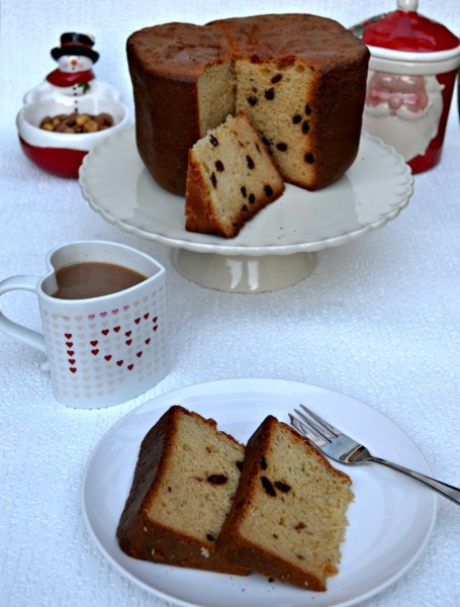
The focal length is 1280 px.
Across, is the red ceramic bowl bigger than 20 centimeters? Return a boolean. false
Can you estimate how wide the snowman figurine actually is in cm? 7.8
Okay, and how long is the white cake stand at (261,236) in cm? 24.3
